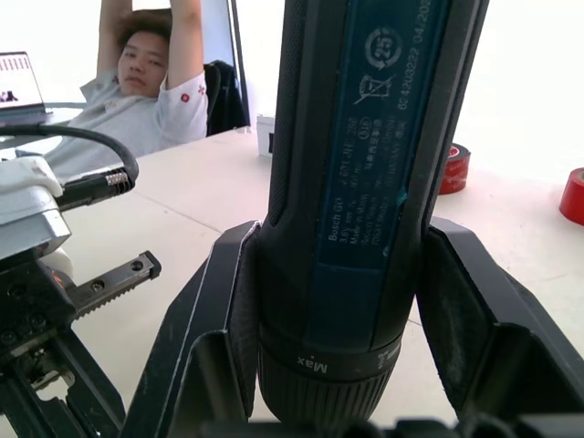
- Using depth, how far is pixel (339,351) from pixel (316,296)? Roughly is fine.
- 16 mm.
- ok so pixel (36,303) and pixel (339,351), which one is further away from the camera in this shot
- Pixel (36,303).
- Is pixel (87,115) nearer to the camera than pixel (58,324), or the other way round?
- Pixel (58,324).
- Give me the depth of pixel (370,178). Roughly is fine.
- 65 mm.
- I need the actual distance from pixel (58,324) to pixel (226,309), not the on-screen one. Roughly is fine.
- 120 mm.
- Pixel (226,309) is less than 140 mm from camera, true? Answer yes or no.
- Yes.
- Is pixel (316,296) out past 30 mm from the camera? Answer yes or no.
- Yes.
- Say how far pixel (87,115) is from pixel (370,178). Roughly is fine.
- 1115 mm.
